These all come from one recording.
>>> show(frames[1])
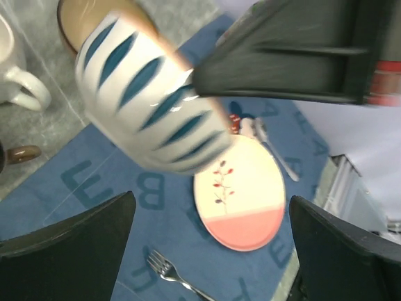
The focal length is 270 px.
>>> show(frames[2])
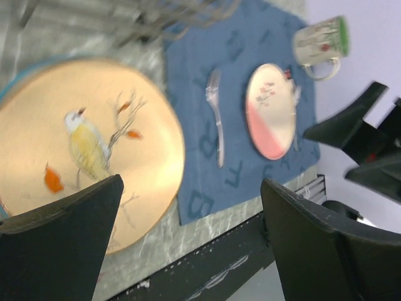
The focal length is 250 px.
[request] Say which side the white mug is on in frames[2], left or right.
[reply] right
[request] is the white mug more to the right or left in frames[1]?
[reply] left
